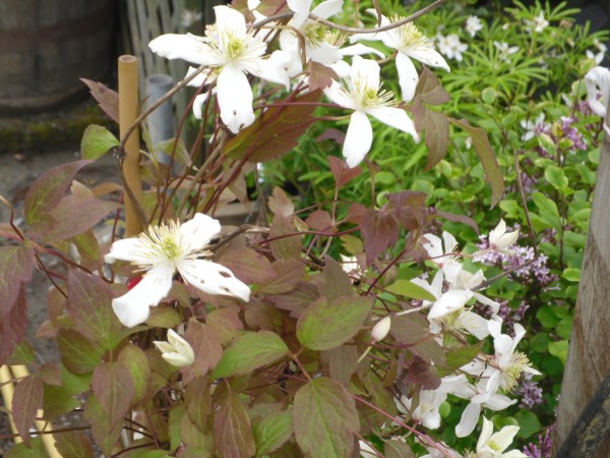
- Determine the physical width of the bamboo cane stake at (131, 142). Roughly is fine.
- approximately 1 cm
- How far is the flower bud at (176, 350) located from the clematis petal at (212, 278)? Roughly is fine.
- approximately 6 cm
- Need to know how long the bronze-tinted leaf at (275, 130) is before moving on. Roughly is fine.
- approximately 6 cm
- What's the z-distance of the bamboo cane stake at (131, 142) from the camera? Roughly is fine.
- approximately 83 cm
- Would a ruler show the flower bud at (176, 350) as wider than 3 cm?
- no
